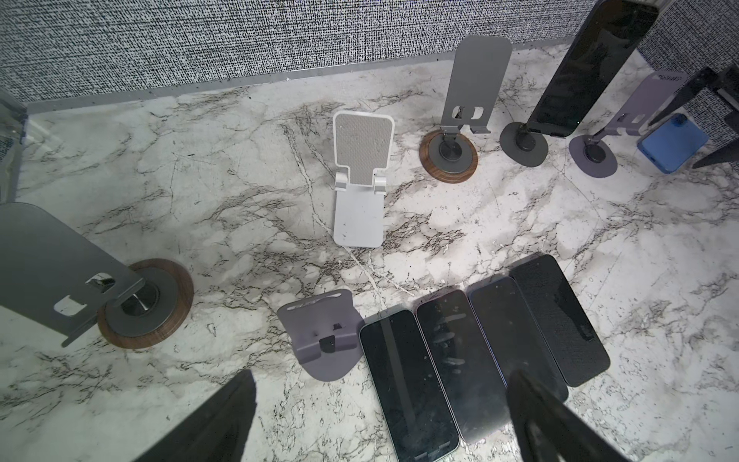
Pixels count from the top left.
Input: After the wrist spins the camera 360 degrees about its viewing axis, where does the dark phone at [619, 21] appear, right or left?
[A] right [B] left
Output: A
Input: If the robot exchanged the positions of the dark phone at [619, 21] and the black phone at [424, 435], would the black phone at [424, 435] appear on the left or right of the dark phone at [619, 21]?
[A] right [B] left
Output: A
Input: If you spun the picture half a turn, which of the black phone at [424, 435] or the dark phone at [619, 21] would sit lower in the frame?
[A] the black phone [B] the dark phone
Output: B
